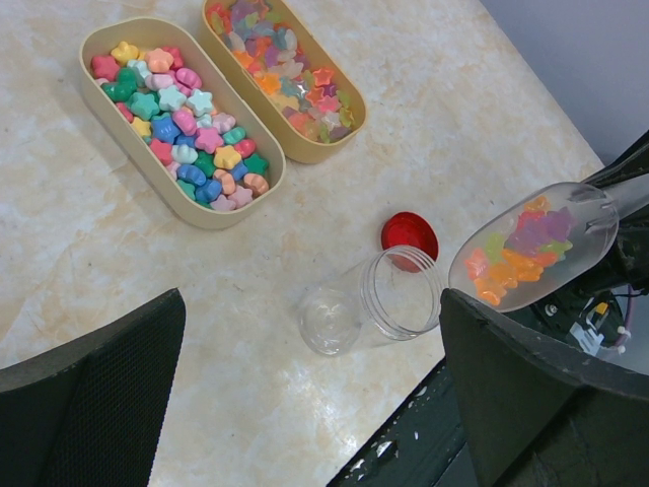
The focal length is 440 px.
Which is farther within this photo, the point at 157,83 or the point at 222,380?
the point at 157,83

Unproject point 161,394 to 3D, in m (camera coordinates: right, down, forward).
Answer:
(-0.047, 0.043, 0.124)

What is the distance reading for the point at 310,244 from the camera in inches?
16.31

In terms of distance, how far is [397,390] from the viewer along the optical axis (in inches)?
15.76

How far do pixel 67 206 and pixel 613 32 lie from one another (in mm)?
777

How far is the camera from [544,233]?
0.899 feet

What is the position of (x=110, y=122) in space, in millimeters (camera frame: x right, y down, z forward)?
(-173, -98, 346)

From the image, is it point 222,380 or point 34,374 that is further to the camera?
point 222,380

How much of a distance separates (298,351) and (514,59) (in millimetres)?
602

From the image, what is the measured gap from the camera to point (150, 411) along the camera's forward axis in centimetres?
11.5

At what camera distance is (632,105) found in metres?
0.701

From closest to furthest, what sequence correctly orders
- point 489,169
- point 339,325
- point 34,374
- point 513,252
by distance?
point 34,374 → point 513,252 → point 339,325 → point 489,169

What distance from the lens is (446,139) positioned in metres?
0.557

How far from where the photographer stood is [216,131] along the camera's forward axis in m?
0.374

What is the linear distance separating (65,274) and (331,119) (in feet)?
0.915

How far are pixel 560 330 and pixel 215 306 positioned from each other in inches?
15.68

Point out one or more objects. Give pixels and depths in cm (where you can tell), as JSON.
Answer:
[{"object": "clear round jar", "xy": [327, 321]}, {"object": "round red lid", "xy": [410, 234], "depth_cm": 46.5}]

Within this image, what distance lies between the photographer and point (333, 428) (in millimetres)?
362
